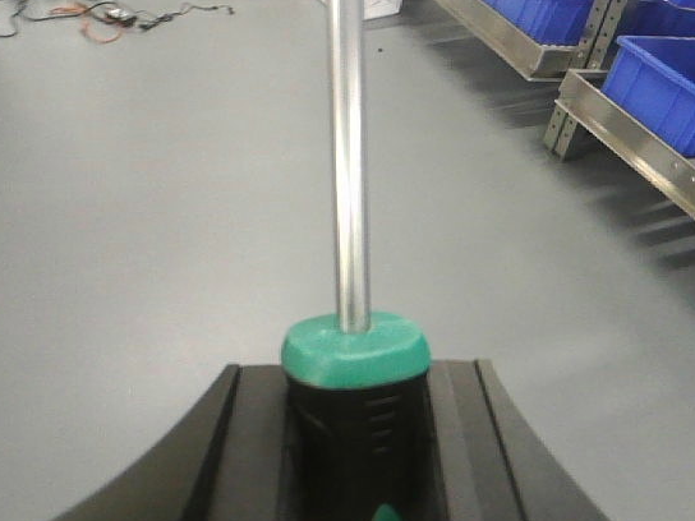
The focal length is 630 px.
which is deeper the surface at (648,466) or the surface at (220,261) The surface at (220,261).
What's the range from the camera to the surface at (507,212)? 1.90 metres.
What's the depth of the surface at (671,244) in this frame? 1.86 metres.
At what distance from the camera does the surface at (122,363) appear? 1.40 metres.
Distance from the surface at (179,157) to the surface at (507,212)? 1.01 metres.
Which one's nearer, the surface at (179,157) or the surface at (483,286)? The surface at (483,286).
